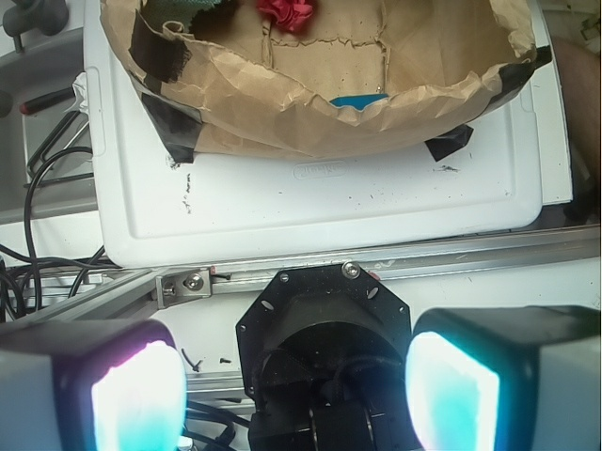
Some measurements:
[INFO] distance camera to the aluminium rail at column 423, row 259 (centimeters): 29
[INFO] distance from camera to the spot at column 209, row 34 (centimeters): 29
